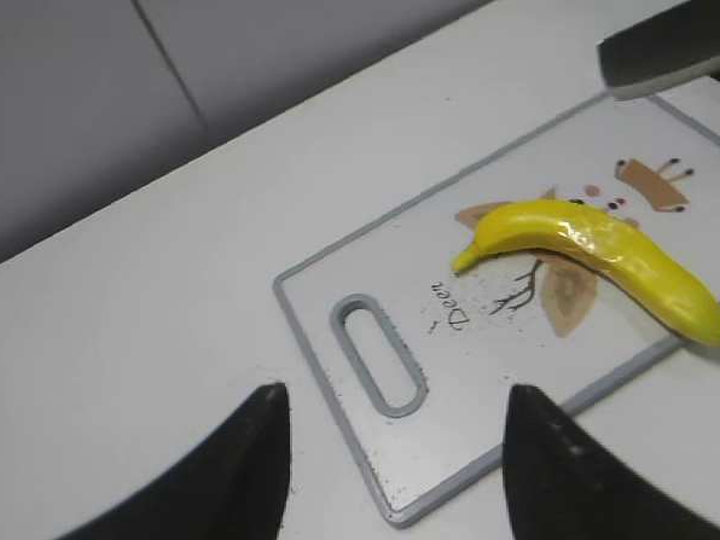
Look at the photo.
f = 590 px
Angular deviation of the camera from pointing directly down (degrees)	38°
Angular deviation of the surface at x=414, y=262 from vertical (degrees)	89°
